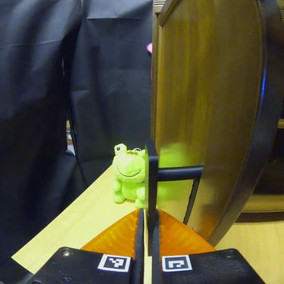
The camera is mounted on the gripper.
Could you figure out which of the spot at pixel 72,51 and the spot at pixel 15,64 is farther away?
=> the spot at pixel 72,51
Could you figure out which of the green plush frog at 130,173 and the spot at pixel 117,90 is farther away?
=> the spot at pixel 117,90
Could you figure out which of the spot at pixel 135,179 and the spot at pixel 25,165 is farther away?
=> the spot at pixel 25,165
